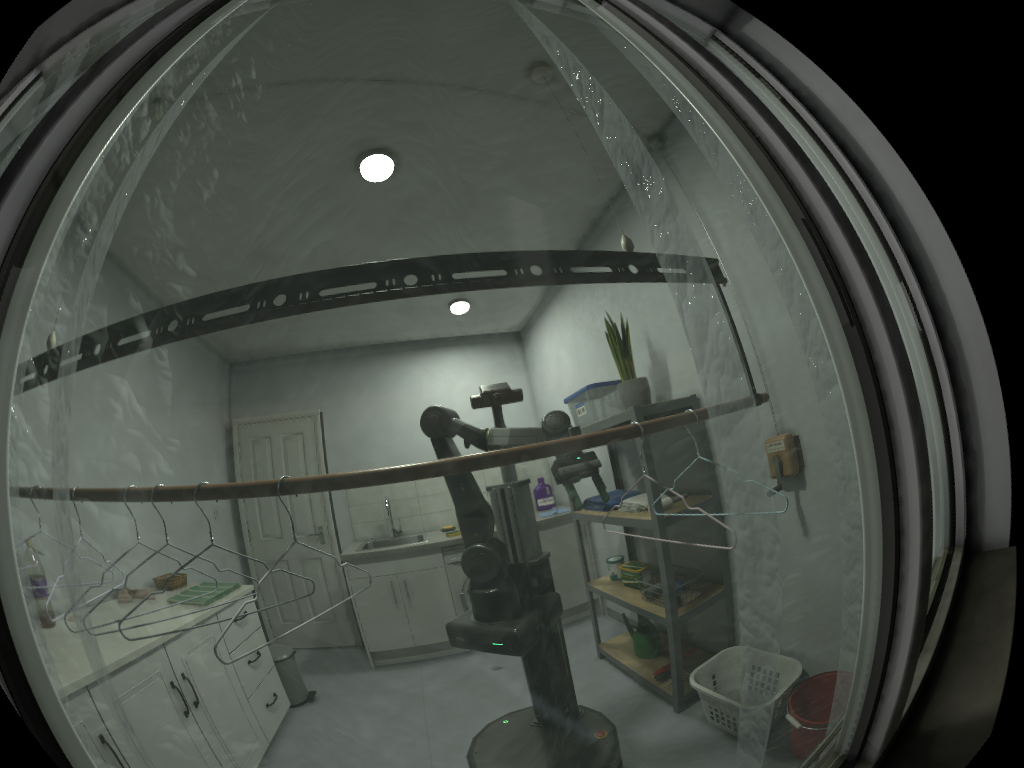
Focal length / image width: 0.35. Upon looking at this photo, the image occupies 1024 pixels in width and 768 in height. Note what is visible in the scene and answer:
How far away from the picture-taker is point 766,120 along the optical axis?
205 mm

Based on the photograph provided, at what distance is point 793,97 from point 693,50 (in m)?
0.597

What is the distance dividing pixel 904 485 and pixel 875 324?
4.86 inches

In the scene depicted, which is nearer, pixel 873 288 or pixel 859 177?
pixel 873 288

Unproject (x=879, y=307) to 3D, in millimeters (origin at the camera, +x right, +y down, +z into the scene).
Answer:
(271, -56, 159)

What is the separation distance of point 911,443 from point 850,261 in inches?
5.69

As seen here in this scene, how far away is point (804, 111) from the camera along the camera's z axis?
17.80 inches

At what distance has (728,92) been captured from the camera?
0.749 ft

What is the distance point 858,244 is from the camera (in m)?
0.181

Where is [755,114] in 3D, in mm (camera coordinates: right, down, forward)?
(229, -253, 212)

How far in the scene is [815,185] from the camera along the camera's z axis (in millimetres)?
186

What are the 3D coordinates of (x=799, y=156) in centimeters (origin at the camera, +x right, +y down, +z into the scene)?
(25.3, -20.0, 19.7)

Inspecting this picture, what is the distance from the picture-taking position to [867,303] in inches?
6.62

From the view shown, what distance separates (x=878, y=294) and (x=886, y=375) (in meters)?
0.063

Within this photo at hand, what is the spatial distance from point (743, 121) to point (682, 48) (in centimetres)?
14.3

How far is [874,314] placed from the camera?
164 mm

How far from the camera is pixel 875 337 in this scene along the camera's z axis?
6.53 inches

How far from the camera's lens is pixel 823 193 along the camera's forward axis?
0.603ft

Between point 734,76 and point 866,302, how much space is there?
0.296 meters
